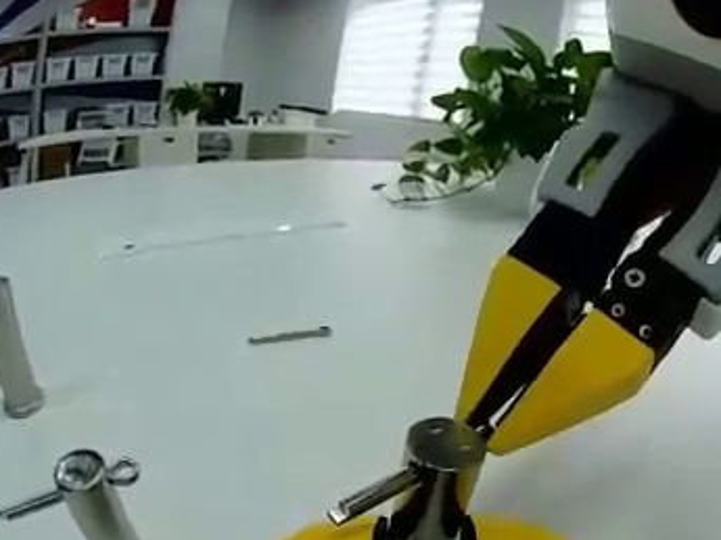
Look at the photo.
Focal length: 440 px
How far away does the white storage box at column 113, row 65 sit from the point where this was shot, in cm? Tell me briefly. Estimated at 326.6 centimetres.
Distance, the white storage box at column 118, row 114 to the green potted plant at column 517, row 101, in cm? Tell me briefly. Roughly 480.0 centimetres.
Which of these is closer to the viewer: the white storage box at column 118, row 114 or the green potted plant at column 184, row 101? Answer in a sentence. That would be the green potted plant.
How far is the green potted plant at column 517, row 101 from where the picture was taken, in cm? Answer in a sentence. The green potted plant at column 517, row 101 sits about 68.5 centimetres away.
